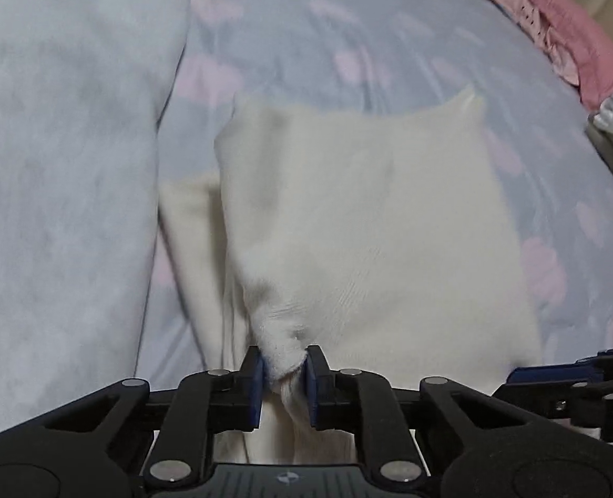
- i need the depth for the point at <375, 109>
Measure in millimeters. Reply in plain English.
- Estimated at 337 millimetres.
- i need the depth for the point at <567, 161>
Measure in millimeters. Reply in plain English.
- Estimated at 480 millimetres.
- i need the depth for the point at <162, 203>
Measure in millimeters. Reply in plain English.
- Estimated at 213 millimetres.
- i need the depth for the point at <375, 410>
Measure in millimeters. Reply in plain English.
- Estimated at 82 millimetres.
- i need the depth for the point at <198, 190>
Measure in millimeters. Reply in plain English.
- Estimated at 226 millimetres.
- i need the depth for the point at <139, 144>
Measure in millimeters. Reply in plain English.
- Estimated at 196 millimetres.
